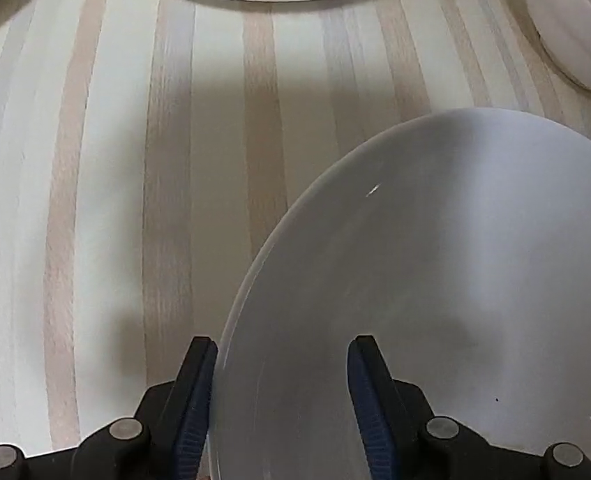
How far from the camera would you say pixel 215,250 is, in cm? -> 14.4 cm
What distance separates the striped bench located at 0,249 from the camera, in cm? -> 13.5 cm
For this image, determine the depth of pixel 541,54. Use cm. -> 18.2 cm
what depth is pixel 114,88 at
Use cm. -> 15.4 cm
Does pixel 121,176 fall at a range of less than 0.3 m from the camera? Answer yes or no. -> yes
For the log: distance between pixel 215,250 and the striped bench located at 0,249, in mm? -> 86 mm
